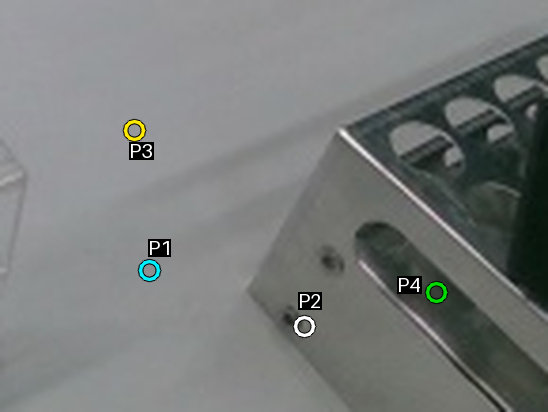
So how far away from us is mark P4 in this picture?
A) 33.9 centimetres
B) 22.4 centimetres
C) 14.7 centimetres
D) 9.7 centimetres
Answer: B
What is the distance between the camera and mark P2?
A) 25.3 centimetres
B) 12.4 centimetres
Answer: A
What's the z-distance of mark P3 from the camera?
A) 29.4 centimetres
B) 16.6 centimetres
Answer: A
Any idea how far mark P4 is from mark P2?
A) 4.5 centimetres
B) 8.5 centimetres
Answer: A
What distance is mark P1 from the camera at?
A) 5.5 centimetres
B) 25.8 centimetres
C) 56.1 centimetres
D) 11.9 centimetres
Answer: B
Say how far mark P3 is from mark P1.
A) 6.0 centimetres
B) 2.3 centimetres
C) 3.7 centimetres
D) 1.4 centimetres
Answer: A
